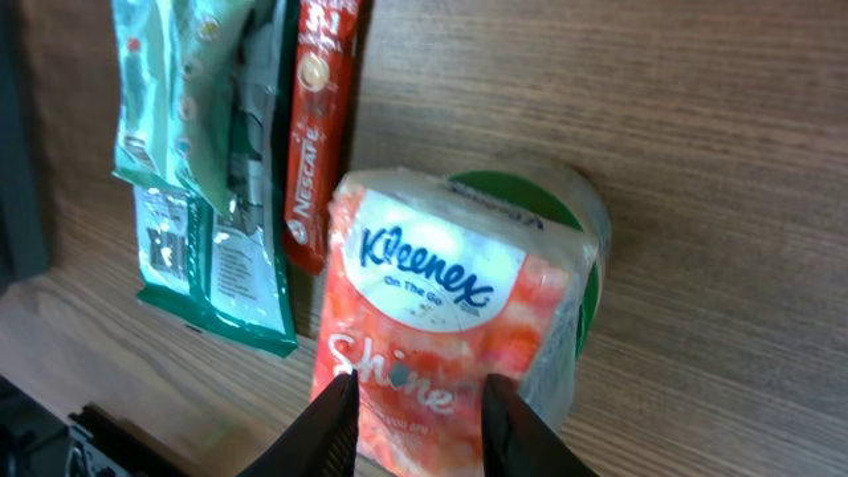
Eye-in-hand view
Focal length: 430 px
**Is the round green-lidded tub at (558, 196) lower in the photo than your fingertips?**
No.

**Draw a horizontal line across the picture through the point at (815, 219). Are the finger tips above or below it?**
Below.

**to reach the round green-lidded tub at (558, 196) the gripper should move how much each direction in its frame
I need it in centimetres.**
Right 3.9 cm, up 3.1 cm, forward 4.4 cm.

